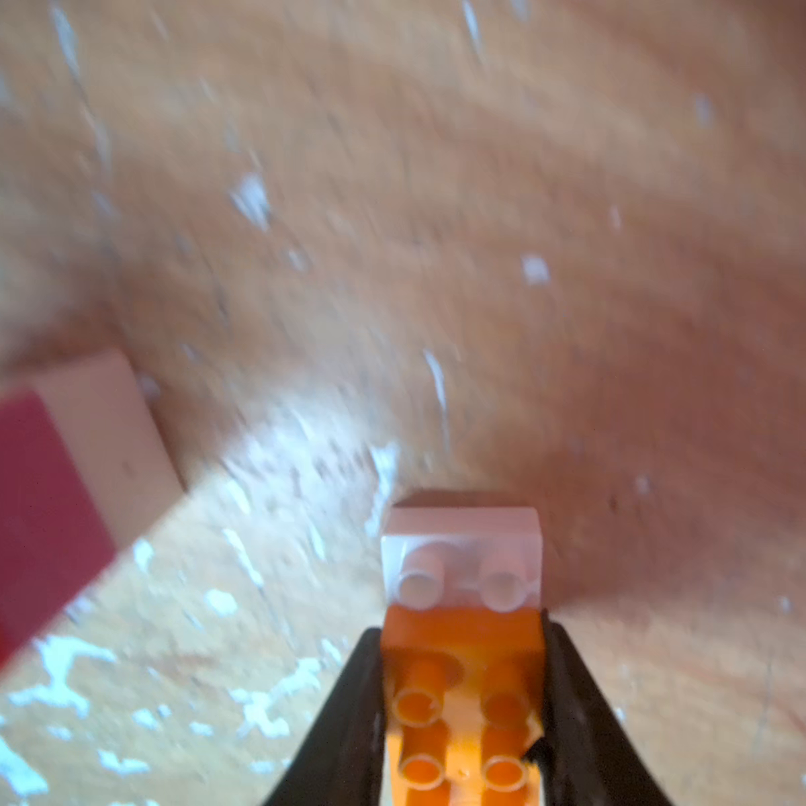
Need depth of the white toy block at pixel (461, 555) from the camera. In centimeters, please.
About 8.8 cm

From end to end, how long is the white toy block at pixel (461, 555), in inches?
About 1.3 in

